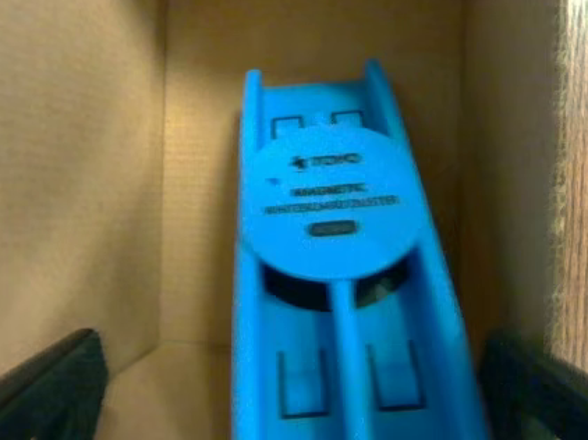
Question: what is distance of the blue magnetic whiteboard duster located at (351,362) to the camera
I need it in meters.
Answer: Around 0.092m

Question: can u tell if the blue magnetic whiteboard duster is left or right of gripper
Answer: Right

